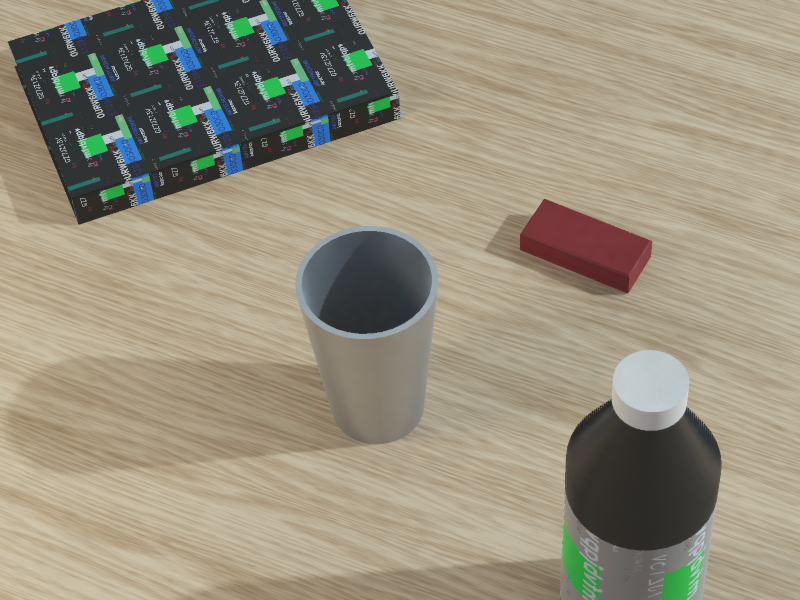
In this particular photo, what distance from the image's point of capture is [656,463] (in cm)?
82.3

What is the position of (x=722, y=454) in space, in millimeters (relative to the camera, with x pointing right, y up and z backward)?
(159, -76, -1012)

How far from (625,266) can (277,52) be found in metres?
0.244

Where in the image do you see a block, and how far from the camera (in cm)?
(586,245), 107.6 cm

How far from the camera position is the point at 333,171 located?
113.5 cm

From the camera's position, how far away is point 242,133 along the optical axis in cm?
112.6

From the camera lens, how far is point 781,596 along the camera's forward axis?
96.2cm

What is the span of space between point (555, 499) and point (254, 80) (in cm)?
31.0

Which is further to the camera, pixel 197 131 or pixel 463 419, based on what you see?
pixel 197 131

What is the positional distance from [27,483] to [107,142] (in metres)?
0.209

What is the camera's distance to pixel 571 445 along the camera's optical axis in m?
0.857

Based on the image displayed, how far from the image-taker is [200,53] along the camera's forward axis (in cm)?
116.5

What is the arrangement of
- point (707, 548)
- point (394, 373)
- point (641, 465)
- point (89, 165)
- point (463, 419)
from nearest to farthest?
point (641, 465) < point (707, 548) < point (394, 373) < point (463, 419) < point (89, 165)

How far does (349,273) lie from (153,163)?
175 mm

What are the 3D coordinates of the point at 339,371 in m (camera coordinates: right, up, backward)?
(-0.029, -0.034, -0.970)

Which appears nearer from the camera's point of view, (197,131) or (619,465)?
(619,465)

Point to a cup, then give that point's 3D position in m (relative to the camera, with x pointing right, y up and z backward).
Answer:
(369, 301), at (-0.015, -0.001, -1.011)

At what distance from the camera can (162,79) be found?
115.4 centimetres

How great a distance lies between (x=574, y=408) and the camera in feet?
3.386
